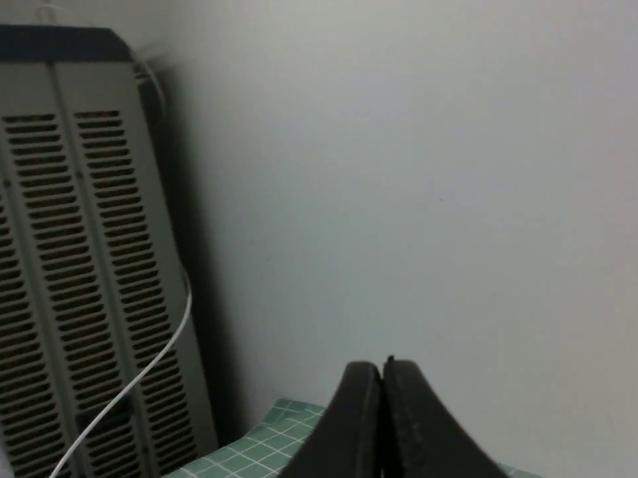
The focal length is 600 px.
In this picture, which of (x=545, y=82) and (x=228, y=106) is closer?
(x=545, y=82)

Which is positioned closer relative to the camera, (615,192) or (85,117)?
(615,192)

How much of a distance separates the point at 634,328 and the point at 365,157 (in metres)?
0.346

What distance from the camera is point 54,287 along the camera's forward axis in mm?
864

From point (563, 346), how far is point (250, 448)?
48.0cm

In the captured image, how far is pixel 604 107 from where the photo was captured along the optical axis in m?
0.505

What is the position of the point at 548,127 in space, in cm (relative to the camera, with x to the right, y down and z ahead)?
(21.0, -10.3, 54.4)

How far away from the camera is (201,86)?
93.0 cm

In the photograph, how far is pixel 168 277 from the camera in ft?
3.246

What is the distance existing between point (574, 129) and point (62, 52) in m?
0.712

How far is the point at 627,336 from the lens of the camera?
1.759ft

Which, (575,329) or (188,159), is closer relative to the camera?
(575,329)

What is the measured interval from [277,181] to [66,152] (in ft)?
1.005

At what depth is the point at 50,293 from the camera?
86.1 centimetres

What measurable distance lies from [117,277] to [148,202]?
12.7 centimetres

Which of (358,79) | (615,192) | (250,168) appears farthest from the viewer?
(250,168)

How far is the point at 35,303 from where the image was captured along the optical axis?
84.7 centimetres

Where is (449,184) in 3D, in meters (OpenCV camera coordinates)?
(0.140, -0.059, 0.638)

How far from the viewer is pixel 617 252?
0.525 m

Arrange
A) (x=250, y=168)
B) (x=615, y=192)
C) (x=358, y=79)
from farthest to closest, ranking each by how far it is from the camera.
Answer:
(x=250, y=168) > (x=358, y=79) > (x=615, y=192)

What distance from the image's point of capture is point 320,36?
2.384 ft

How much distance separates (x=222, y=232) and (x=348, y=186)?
305 millimetres

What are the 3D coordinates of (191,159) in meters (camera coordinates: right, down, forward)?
(-0.208, -0.130, 0.998)
